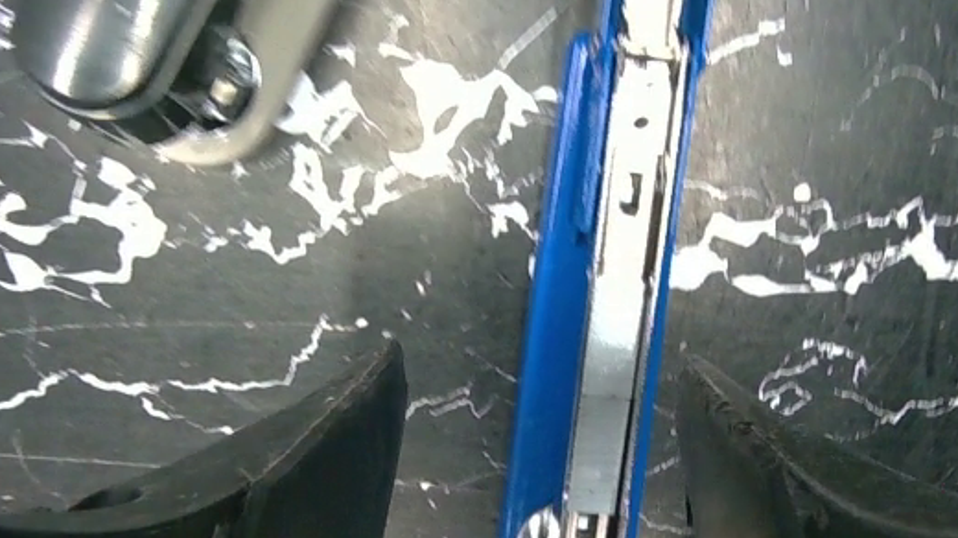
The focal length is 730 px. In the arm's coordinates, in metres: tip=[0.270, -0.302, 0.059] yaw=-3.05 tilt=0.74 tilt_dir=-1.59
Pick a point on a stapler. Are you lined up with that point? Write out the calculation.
Stapler: at (621, 133)
Spot straight below the gripper: (524, 338)
Gap right in the image ≈ 0.019 m
Gap up in the image ≈ 0.050 m
Image right, in the arm's axes = (cos(yaw), sin(yaw)) = (cos(-3.05), sin(-3.05)) = (-0.996, -0.091)
Image up, in the arm's axes = (-sin(yaw), cos(yaw)) = (0.091, -0.996)
Move = gap right × image right + gap up × image up = 0.019 × (-0.996, -0.091) + 0.050 × (0.091, -0.996) = (-0.014, -0.052) m
Goal = tip + move = (0.270, -0.302) + (-0.014, -0.052) = (0.256, -0.354) m
Length of the move = √((-0.014)² + (-0.052)²) = 0.054 m
Lined up (within 0.02 m)? 0.054 ≥ 0.02, so no
